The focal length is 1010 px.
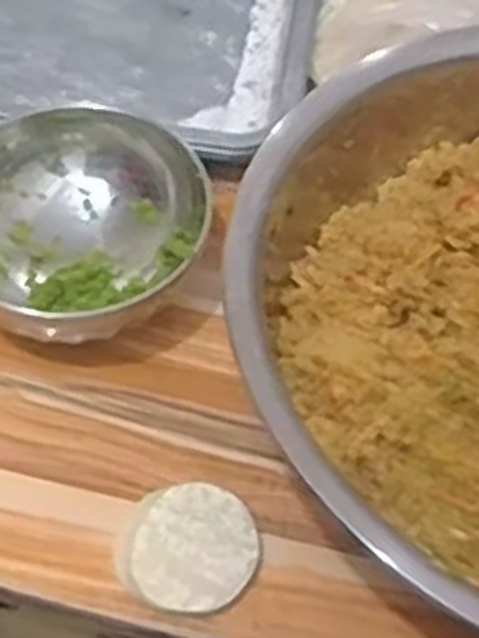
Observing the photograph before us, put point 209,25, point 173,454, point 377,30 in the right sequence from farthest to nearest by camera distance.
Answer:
point 209,25, point 377,30, point 173,454

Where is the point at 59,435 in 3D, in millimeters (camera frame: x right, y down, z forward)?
(-99, 64, 547)

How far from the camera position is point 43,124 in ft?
1.837

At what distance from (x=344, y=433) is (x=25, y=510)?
170 millimetres

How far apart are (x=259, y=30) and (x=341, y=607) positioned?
421 mm

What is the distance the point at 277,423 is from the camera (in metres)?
0.434

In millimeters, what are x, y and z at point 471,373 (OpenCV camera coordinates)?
(115, 27, 529)

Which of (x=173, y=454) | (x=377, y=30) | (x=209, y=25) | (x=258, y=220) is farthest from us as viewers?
(x=209, y=25)

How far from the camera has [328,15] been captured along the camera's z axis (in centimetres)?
69.5

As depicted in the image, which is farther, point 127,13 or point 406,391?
point 127,13

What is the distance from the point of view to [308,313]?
1.787 feet

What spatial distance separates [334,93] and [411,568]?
25.9 cm

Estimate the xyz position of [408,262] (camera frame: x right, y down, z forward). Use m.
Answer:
(0.088, -0.030, 0.550)

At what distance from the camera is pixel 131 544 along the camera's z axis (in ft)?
1.676

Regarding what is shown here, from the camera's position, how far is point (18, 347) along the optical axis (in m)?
0.575

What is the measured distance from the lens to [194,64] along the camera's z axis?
719mm

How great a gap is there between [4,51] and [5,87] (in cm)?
4.2

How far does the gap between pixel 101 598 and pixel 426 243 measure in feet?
0.824

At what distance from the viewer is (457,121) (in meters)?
0.630

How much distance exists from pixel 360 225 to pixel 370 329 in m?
0.070

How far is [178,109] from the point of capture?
0.690 meters

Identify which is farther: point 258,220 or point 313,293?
point 313,293

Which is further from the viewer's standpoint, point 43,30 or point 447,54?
point 43,30
